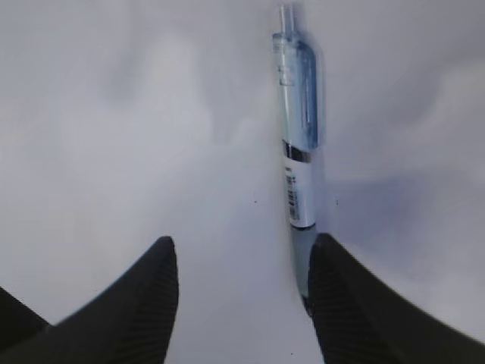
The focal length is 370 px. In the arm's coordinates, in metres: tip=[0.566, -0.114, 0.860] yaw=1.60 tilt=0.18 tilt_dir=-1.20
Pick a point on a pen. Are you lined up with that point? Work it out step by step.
Pen: pixel (299, 162)
Spot straight below the gripper: (258, 168)
Offset right in the picture ≈ 0.017 m
Offset up in the picture ≈ 0.008 m
Picture right, in the arm's axes = (cos(yaw), sin(yaw)) = (cos(1.60), sin(1.60)) = (-0.029, 1.000)
Picture up, in the arm's axes = (-sin(yaw), cos(yaw)) = (-1.000, -0.029)
Move = offset right × picture right + offset up × picture up = 0.017 × (-0.029, 1.000) + 0.008 × (-1.000, -0.029) = (-0.008, 0.017) m
Target = tip + move = (0.566, -0.114) + (-0.008, 0.017) = (0.558, -0.097) m
Length of the move = √((-0.008)² + 0.017²) = 0.019 m
Lined up (within 0.02 m)? 0.019 < 0.02, so yes
